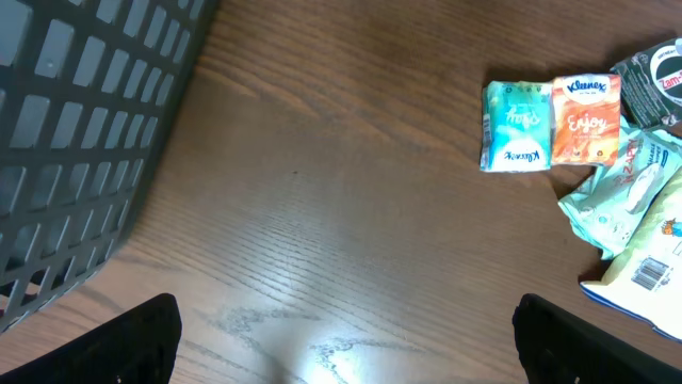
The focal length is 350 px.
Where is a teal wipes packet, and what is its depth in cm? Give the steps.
Location: (517, 106)
Opposite edges: (515, 171), (518, 82)
Size in the image = sqrt((518 - 515)^2 + (171 - 82)^2) = 89 px
True size ≈ 7.3 cm
Distance = focal length * true size / size in the image = 350 * 7.3 / 89 = 28.7 cm
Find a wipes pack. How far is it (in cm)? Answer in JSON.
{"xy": [637, 288], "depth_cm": 29.1}
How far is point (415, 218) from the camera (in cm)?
32.6
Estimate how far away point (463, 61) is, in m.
0.312
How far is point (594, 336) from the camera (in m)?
0.068
